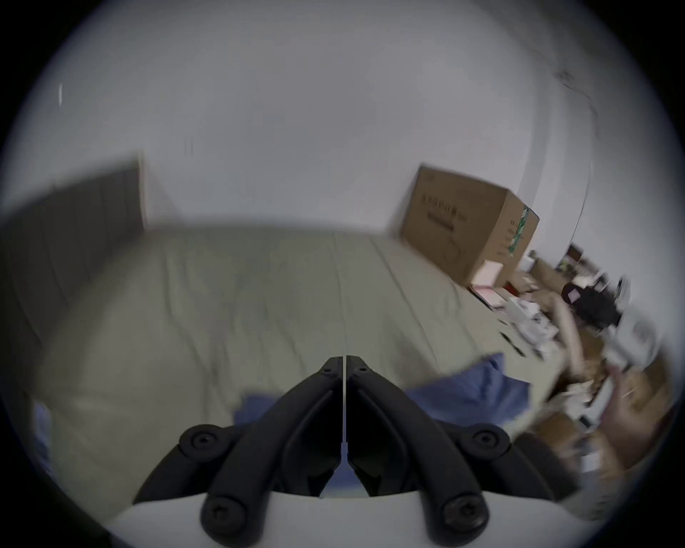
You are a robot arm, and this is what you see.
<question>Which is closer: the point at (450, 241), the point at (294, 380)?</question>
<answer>point at (294, 380)</answer>
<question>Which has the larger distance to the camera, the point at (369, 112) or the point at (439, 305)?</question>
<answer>point at (369, 112)</answer>
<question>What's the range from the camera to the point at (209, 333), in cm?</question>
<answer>28.3</answer>
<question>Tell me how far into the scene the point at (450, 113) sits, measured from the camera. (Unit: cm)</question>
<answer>82.1</answer>
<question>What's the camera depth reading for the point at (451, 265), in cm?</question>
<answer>86.6</answer>
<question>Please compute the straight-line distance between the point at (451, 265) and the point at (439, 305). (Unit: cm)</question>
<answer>35.8</answer>
